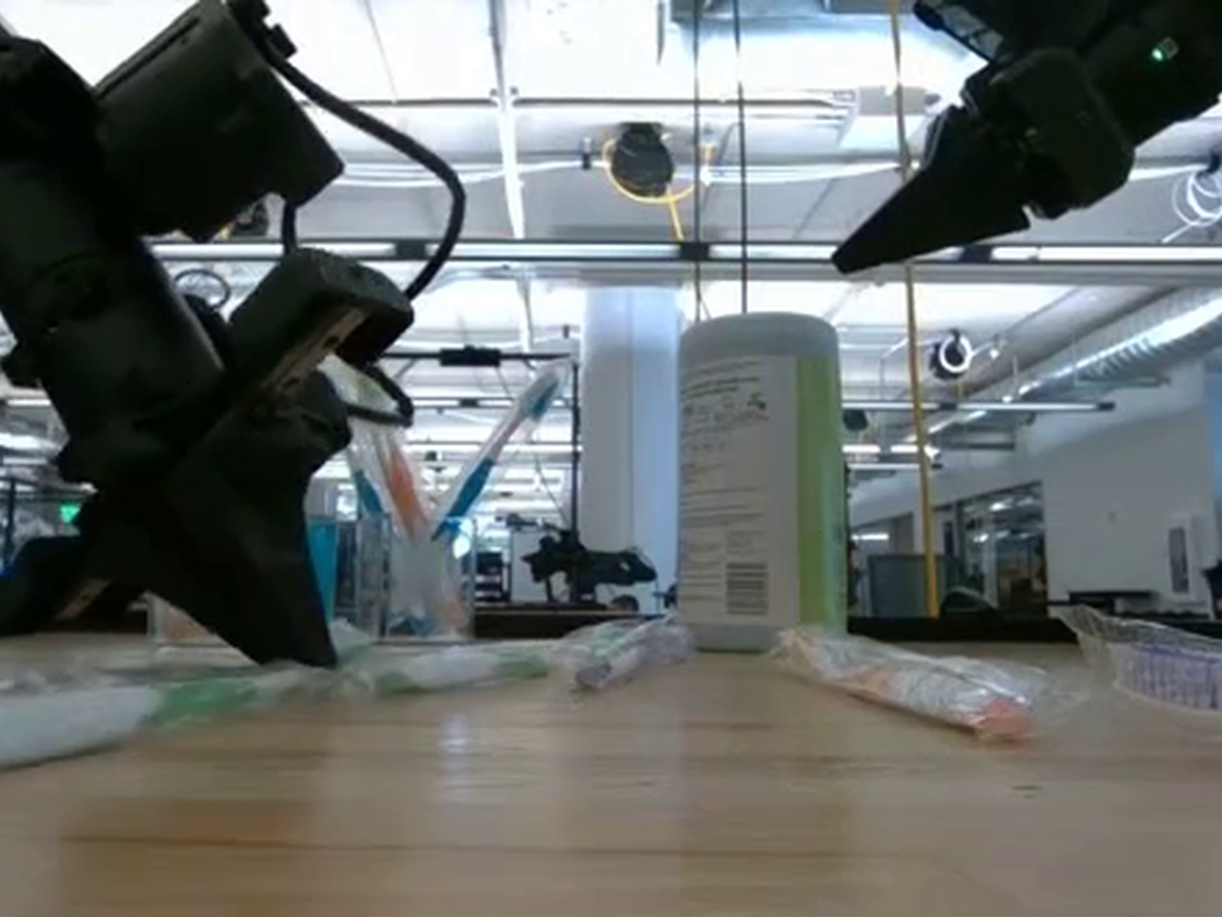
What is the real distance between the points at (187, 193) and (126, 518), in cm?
11.4
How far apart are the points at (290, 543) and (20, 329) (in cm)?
11.5
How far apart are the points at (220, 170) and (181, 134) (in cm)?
1.6
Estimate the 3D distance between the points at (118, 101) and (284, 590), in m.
0.175
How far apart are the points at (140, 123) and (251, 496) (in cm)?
13.0
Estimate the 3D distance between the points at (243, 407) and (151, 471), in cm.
4.3
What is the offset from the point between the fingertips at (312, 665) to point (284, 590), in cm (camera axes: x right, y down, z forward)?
-0.8, -2.4, -0.5
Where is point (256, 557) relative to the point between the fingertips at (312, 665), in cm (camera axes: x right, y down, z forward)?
-1.5, -3.5, -1.0
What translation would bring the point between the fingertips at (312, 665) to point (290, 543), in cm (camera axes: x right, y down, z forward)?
-0.9, -3.9, 0.7
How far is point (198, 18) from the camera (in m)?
0.326
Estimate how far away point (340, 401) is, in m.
0.367
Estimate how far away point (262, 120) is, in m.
0.308
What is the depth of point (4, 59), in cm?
30.2
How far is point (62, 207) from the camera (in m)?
0.309
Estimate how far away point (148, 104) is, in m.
0.302
